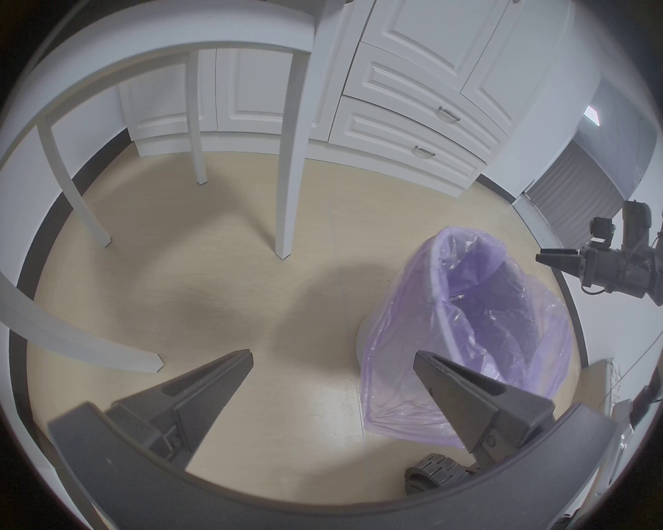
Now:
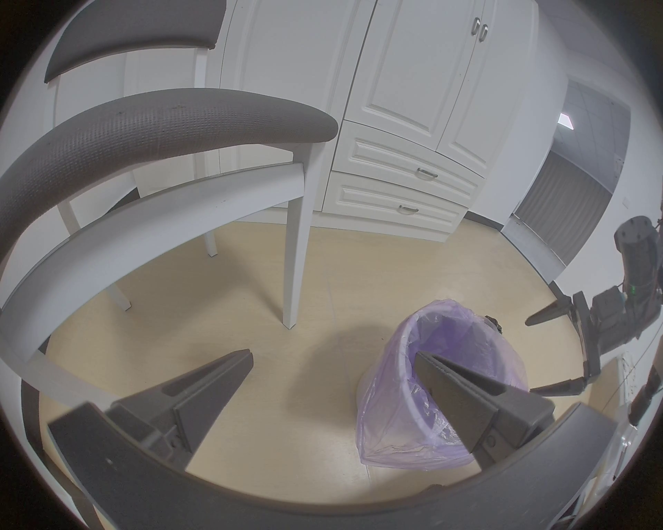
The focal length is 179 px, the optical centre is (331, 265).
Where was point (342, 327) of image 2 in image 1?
[344, 263]
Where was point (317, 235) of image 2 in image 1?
[320, 168]
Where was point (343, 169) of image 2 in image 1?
[355, 95]
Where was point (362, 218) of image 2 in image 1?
[372, 155]
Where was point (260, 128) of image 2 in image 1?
moved
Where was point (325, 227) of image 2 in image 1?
[330, 161]
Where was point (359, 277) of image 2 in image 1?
[365, 214]
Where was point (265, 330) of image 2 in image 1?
[255, 259]
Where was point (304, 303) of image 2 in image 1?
[302, 233]
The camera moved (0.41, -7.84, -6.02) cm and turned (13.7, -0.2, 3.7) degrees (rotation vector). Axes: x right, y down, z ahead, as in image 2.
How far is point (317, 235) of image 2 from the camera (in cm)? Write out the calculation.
Same point in image 1: (320, 168)
Lens distortion: too large to triangulate
Estimated depth: about 75.5 cm
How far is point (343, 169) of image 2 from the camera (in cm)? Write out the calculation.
Same point in image 1: (355, 95)
Lens distortion: too large to triangulate
Estimated depth: about 61.0 cm
